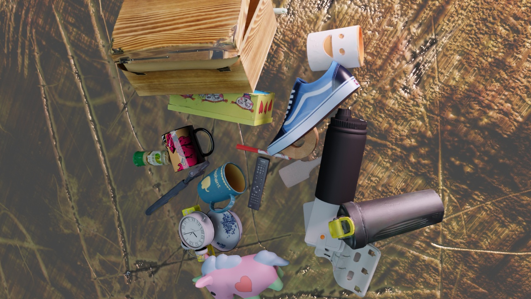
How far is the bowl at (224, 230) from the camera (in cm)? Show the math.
Edge pixels: (226, 211), (226, 251)
Actual span across the view ≈ 10.4 cm
Span in pixels = 251 - 211 = 40 px
Focal length ≈ 380 px
Depth = focal length · actual span / span in pixels = 380 · 10.4 / 40 = 98.8 cm
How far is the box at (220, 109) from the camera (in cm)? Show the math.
Edge pixels: (167, 108), (272, 108)
Actual span across the view ≈ 24.4 cm
Span in pixels = 272 - 167 = 105 px
Depth = focal length · actual span / span in pixels = 380 · 24.4 / 105 = 88.3 cm
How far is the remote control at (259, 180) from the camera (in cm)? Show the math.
Edge pixels: (263, 156), (252, 209)
Actual span across the view ≈ 13.3 cm
Span in pixels = √((263 - 252)² + (209 - 156)²) = 54 px
Depth = focal length · actual span / span in pixels = 380 · 13.3 / 54 = 93.6 cm
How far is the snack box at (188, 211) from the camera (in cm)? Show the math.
Edge pixels: (197, 204), (199, 261)
Actual span across the view ≈ 15.3 cm
Span in pixels = √((199 - 197)² + (261 - 204)²) = 57 px
Depth = focal length · actual span / span in pixels = 380 · 15.3 / 57 = 102.0 cm
